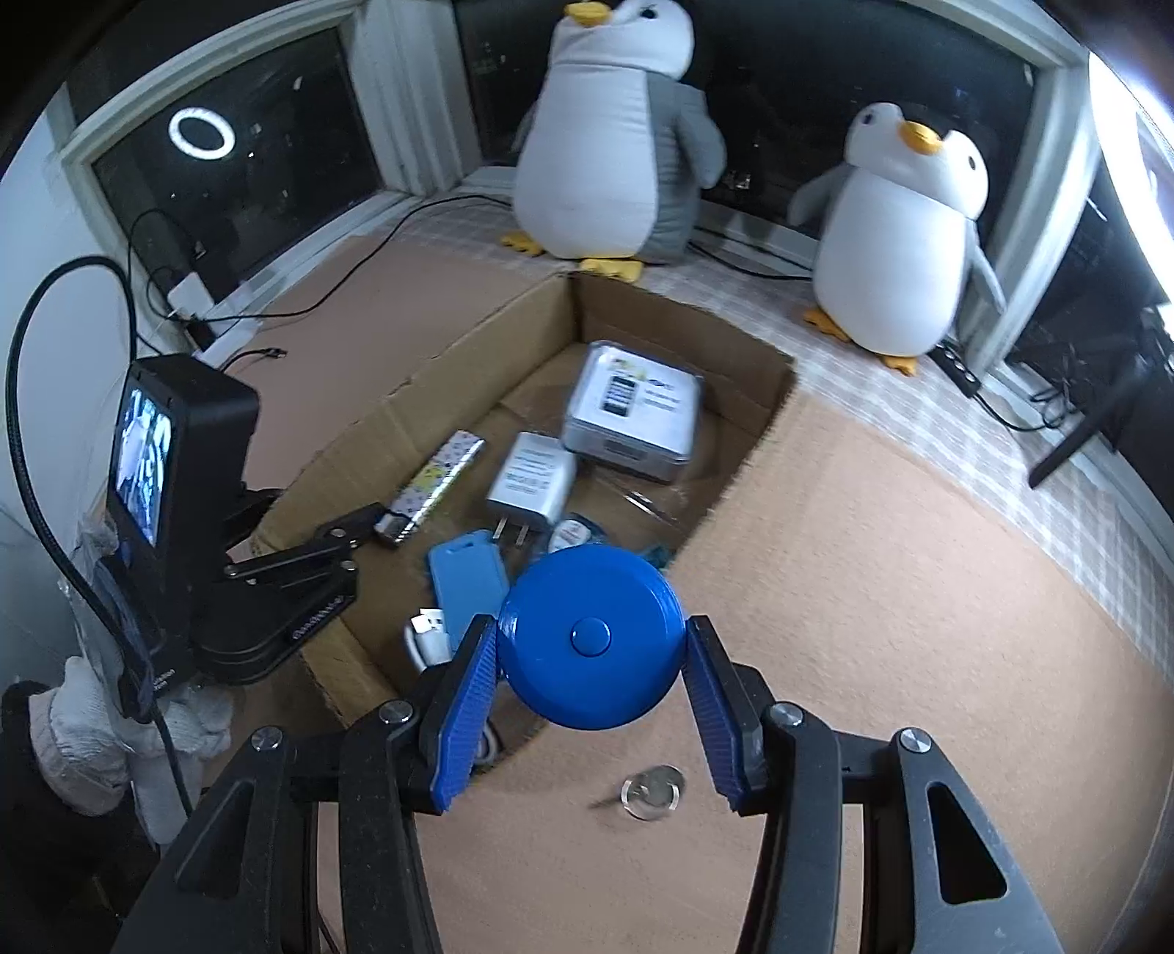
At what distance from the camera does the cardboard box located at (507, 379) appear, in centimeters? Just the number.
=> 29
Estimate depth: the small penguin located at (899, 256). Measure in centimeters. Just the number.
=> 22
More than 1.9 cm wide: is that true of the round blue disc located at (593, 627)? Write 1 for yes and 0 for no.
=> 1
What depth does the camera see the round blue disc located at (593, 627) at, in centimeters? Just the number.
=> 11
